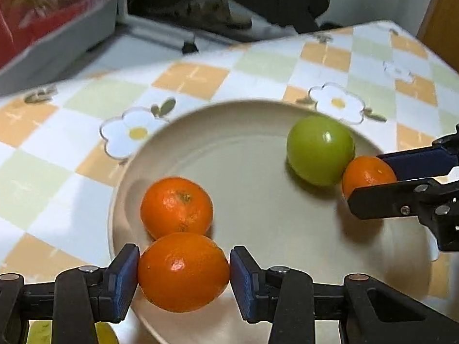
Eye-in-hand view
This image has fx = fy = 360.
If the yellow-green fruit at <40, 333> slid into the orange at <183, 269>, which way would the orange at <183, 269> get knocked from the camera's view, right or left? right
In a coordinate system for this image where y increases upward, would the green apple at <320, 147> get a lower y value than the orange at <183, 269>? no
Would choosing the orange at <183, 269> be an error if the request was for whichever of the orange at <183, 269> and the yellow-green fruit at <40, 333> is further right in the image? no
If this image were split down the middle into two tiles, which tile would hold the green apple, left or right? right
